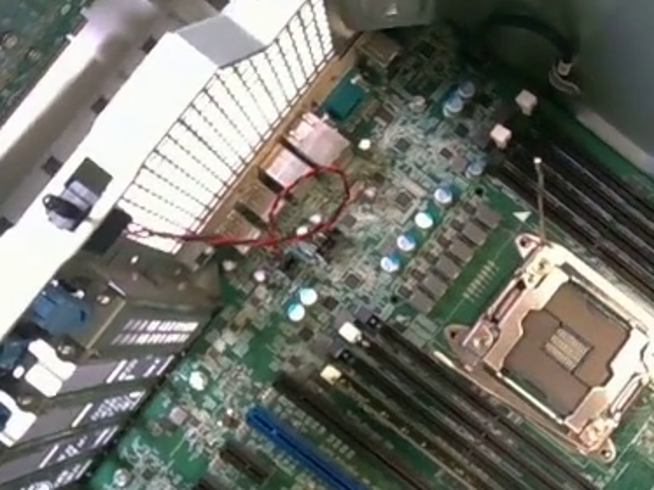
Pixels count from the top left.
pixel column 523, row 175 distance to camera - 33 cm
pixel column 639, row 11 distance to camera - 22 cm
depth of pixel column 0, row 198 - 37 cm
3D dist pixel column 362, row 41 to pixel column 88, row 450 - 22 cm
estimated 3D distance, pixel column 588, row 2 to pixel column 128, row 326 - 20 cm
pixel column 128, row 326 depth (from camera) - 25 cm
